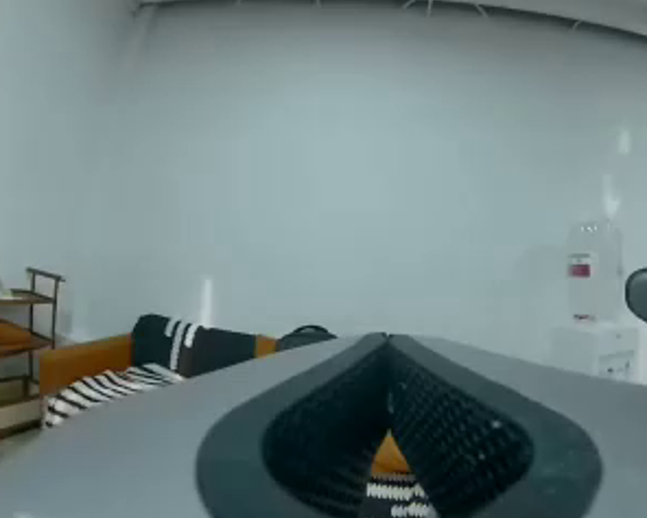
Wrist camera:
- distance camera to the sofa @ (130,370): 1.72 m
